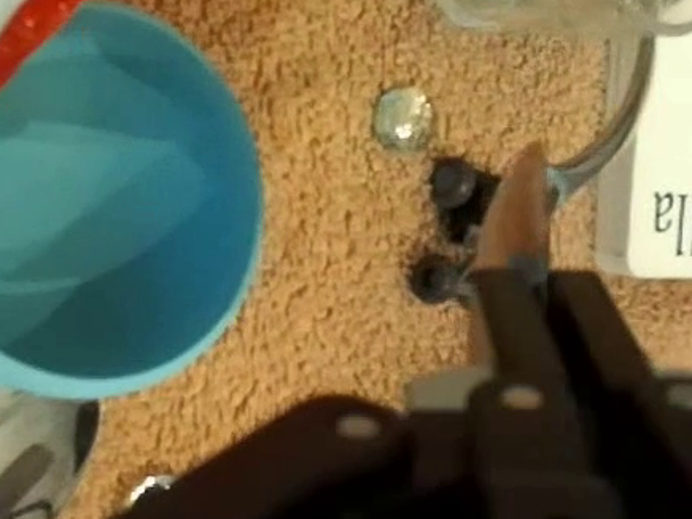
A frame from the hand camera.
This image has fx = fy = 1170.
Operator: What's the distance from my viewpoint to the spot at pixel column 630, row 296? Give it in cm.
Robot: 36.3 cm.
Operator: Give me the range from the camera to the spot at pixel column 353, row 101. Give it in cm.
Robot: 28.7 cm.
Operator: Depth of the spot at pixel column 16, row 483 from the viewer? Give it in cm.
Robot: 20.9 cm.
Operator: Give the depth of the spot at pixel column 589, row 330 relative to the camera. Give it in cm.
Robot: 14.8 cm.
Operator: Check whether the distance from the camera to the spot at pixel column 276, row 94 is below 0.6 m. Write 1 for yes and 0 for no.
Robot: 1
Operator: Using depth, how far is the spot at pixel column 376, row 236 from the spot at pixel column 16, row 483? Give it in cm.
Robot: 11.9 cm.
